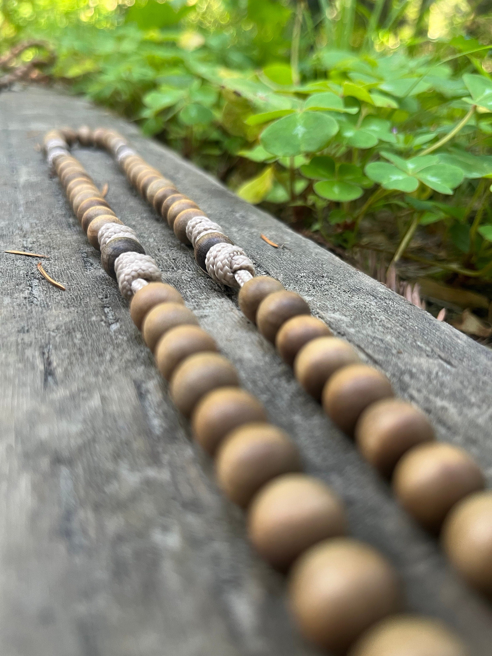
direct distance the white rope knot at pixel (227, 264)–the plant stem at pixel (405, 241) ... 2.1 inches
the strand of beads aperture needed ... 0.3 inches
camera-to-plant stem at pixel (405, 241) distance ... 5.1 inches
